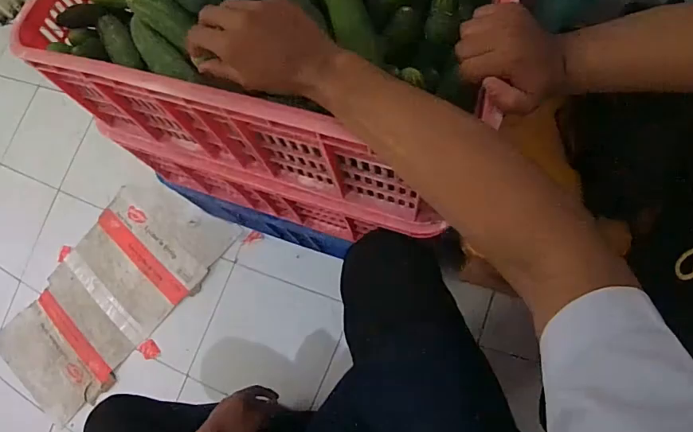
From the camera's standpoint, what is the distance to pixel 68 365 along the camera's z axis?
1.087 meters

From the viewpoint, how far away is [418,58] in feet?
1.796

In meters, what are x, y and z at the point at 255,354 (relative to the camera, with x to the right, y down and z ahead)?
(-0.196, 0.318, 1.074)

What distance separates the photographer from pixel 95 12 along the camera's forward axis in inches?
24.60

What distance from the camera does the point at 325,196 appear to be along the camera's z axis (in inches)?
26.28

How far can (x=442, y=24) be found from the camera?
1.808 ft

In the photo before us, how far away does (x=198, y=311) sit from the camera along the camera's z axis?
1.113 m

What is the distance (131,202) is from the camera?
122.2cm

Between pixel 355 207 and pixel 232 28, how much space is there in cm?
31.0

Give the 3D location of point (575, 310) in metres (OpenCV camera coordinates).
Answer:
(0.133, 0.056, 0.256)

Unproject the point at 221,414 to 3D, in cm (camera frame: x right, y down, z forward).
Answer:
(-15.6, 27.4, 61.2)

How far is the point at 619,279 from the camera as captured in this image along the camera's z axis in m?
0.299

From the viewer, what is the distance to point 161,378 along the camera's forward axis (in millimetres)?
1072
